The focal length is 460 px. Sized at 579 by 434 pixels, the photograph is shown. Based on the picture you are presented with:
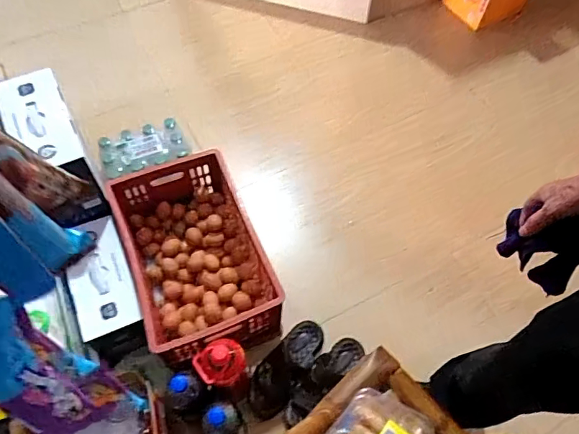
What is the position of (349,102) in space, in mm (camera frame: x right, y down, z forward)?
(185, -356, 1435)

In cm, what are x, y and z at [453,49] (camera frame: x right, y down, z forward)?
(54.2, -55.2, 152.4)

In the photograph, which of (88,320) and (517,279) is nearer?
(88,320)

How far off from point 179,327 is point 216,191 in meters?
0.373

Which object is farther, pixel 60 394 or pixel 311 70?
pixel 311 70

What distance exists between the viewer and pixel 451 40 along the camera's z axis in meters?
1.524

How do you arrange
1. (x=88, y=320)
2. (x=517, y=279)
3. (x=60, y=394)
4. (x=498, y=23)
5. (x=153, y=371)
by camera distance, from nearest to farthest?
(x=60, y=394) → (x=88, y=320) → (x=153, y=371) → (x=517, y=279) → (x=498, y=23)

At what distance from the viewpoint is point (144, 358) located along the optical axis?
1.093m

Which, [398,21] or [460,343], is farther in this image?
[398,21]

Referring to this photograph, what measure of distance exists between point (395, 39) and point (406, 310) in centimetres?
87.5

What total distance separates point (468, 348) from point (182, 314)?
0.707 meters

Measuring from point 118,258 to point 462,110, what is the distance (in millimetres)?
1130

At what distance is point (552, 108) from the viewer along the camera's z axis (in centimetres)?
149.5

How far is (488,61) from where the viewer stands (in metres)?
1.527

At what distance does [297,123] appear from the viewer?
4.608 feet

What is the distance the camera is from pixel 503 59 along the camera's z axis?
5.017ft

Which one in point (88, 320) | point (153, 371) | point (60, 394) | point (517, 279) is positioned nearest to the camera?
point (60, 394)

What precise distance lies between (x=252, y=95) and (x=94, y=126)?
513mm

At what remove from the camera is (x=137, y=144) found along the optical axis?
1.157 metres

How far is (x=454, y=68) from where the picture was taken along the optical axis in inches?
59.81

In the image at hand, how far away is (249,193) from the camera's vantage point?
1325 mm

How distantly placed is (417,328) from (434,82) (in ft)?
2.610

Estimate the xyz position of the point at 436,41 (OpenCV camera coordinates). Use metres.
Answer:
(0.485, -0.578, 1.518)
